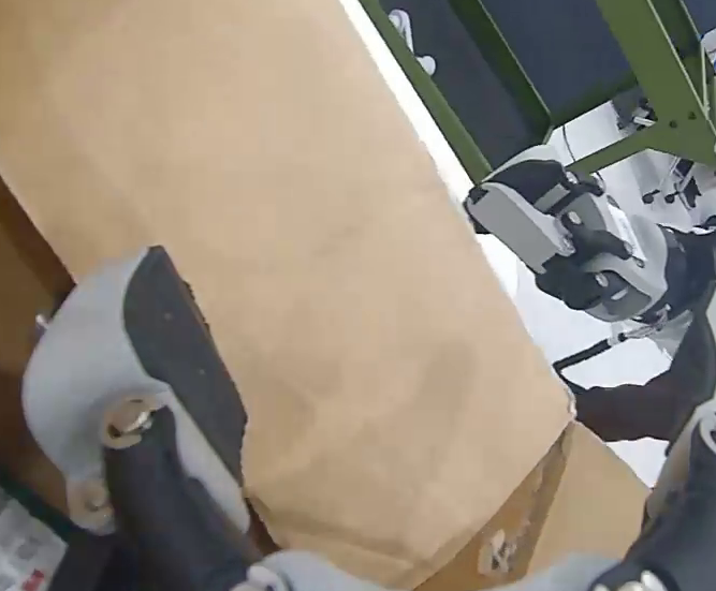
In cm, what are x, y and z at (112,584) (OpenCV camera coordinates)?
(-3.6, 4.2, 8.1)

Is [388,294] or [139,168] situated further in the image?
[388,294]

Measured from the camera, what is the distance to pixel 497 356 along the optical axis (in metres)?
0.20

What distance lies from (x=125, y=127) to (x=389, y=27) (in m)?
0.69

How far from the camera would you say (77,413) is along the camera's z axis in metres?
0.09

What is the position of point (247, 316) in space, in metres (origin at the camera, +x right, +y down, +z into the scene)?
(-0.034, 0.006, 0.168)

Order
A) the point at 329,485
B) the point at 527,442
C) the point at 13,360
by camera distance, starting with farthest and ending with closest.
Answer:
1. the point at 13,360
2. the point at 527,442
3. the point at 329,485

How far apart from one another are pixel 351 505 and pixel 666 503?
121 millimetres

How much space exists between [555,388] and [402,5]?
818 millimetres

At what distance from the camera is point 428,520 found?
0.599 ft

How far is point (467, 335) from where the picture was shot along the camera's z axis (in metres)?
0.19

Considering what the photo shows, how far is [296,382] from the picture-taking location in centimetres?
17.3

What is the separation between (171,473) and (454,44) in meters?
1.00

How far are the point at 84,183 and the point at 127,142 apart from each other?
0.054 feet

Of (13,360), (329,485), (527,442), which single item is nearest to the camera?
(329,485)

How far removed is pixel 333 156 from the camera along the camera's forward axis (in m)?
0.18

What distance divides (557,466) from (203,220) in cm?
15.7

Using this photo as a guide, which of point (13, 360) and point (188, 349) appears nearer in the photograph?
point (188, 349)

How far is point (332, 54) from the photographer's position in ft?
0.58

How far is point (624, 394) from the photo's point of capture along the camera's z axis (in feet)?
3.31

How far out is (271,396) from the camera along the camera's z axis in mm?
170

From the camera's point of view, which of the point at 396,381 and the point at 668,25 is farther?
the point at 668,25

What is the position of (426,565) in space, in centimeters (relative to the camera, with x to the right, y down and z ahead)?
(2.4, 9.4, 18.1)
